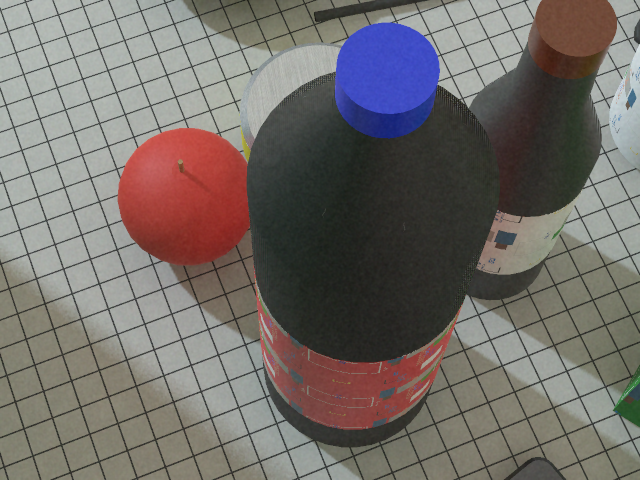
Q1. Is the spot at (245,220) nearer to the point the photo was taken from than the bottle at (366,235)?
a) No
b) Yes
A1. a

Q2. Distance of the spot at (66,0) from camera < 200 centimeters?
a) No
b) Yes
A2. b

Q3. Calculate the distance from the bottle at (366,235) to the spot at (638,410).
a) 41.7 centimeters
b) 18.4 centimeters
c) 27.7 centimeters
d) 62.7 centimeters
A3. c

